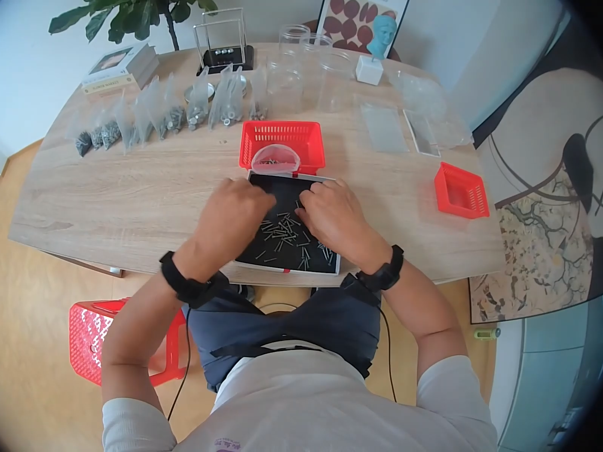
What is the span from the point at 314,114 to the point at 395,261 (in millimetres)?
398

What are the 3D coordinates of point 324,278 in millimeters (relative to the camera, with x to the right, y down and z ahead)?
(41, 92, 396)

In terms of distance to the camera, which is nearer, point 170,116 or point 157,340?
point 157,340

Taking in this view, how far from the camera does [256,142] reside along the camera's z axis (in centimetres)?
46.6

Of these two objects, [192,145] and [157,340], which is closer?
[157,340]

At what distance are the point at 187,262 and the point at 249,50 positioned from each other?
68.7 centimetres

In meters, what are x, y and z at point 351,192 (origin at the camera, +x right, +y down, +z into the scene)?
(0.080, -0.052, 0.363)

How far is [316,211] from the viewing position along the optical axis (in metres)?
0.34

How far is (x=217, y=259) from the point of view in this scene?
0.27m

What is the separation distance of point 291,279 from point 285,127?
0.30m

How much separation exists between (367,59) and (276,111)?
33.4 cm

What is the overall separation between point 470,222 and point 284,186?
471 mm

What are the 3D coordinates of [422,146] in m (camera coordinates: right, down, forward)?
(0.326, -0.204, 0.528)

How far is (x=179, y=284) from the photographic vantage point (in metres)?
0.25

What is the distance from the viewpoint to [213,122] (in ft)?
1.53

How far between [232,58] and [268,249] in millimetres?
597

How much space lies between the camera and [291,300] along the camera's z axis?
111.4 centimetres

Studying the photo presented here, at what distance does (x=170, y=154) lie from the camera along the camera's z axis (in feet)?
1.45

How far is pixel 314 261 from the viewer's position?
0.40 meters

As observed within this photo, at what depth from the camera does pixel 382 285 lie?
1.070 ft
